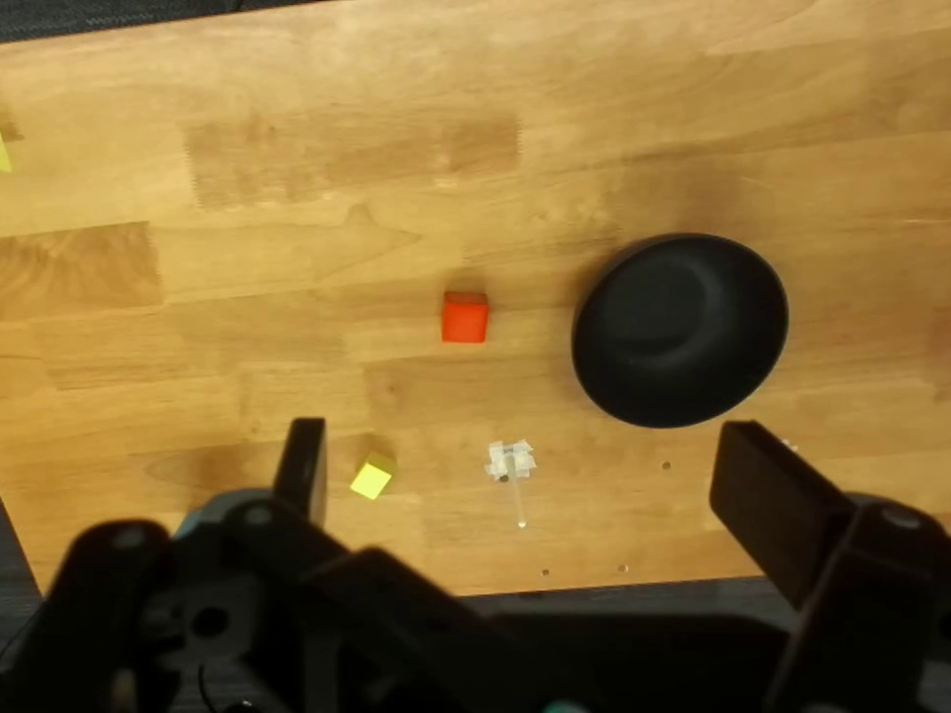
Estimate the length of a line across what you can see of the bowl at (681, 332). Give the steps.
True size ~ 16.8 cm
Edge pixels: (572, 331), (787, 331)
Apparent size = 787 - 572 = 215 px
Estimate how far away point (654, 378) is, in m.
0.661
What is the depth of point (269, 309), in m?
0.660
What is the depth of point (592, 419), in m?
0.698
